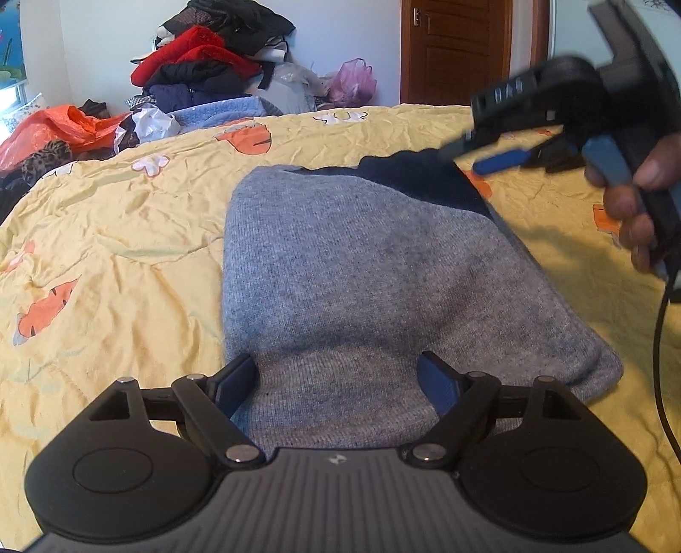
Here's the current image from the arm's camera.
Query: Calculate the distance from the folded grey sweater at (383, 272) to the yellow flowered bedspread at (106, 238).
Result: 11.3 inches
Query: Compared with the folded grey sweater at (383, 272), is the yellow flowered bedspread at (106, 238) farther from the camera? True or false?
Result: true
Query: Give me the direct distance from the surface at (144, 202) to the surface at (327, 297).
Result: 11.7 inches
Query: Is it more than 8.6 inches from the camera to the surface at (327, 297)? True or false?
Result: false
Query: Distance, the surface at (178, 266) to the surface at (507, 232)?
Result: 9.8 inches
